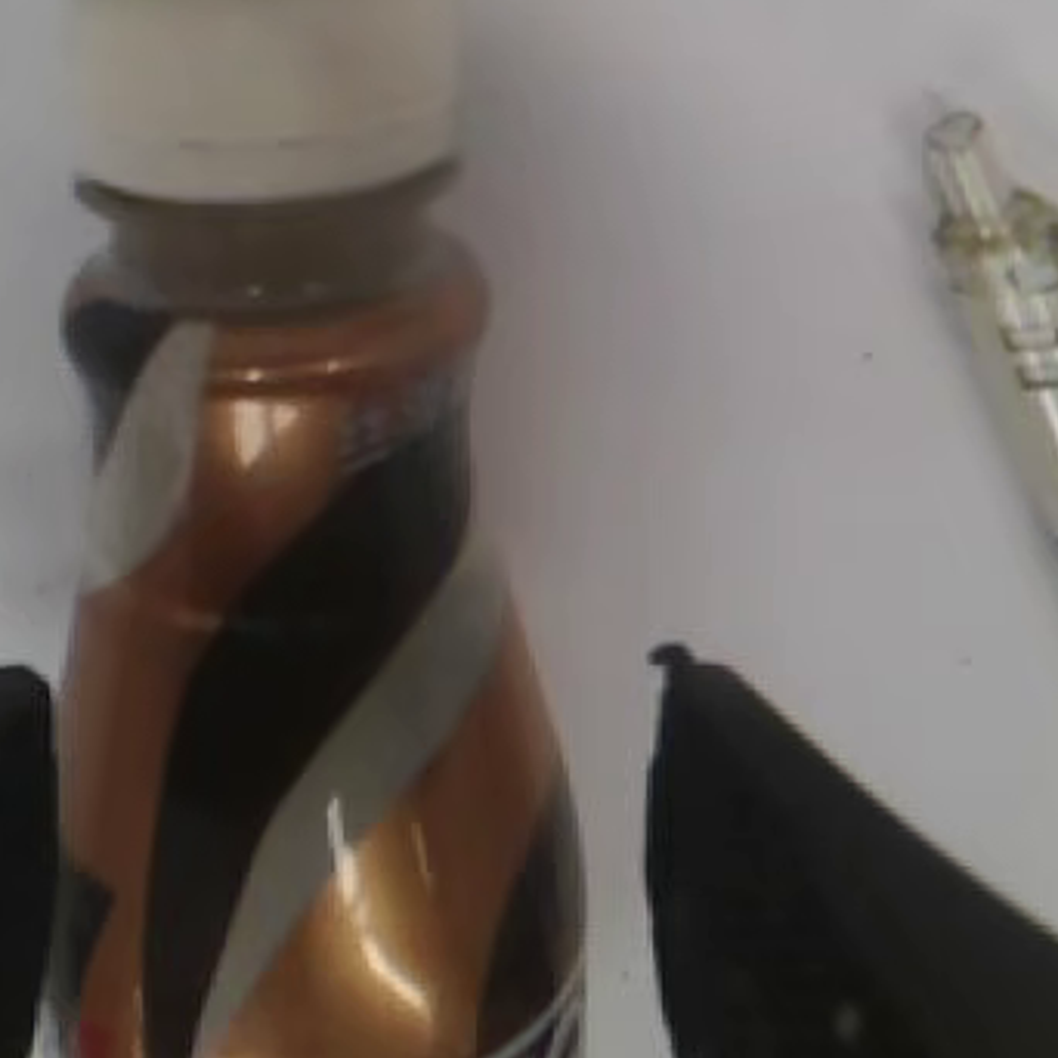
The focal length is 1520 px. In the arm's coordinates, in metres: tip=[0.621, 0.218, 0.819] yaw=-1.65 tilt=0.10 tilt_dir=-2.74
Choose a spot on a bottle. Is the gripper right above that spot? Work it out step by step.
Bottle: pixel (317, 929)
Spot straight below the gripper: (356, 727)
Gap right in the image ≈ -0.004 m
Gap up in the image ≈ -0.017 m
Image right, in the arm's axes = (cos(yaw), sin(yaw)) = (cos(-1.65), sin(-1.65)) = (-0.079, -0.997)
Image up, in the arm's axes = (-sin(yaw), cos(yaw)) = (0.997, -0.079)
Move = gap right × image right + gap up × image up = -0.004 × (-0.079, -0.997) + (-0.017) × (0.997, -0.079) = (-0.017, 0.005) m
Goal = tip + move = (0.621, 0.218) + (-0.017, 0.005) = (0.604, 0.223) m
Length of the move = √((-0.017)² + 0.005²) = 0.018 m
Lined up (within 0.02 m)? 0.018 < 0.02, so yes
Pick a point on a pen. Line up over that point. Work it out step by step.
Pen: pixel (1031, 273)
Spot straight below the gripper: (356, 727)
Gap right in the image ≈ 0.070 m
Gap up in the image ≈ 0.023 m
Image right, in the arm's axes = (cos(yaw), sin(yaw)) = (cos(-1.65), sin(-1.65)) = (-0.079, -0.997)
Image up, in the arm's axes = (-sin(yaw), cos(yaw)) = (0.997, -0.079)
Move = gap right × image right + gap up × image up = 0.070 × (-0.079, -0.997) + 0.023 × (0.997, -0.079) = (0.017, -0.072) m
Goal = tip + move = (0.621, 0.218) + (0.017, -0.072) = (0.638, 0.146) m
Length of the move = √(0.017² + (-0.072)²) = 0.074 m
Lined up already (within 0.02 m)? 0.074 ≥ 0.02, so no
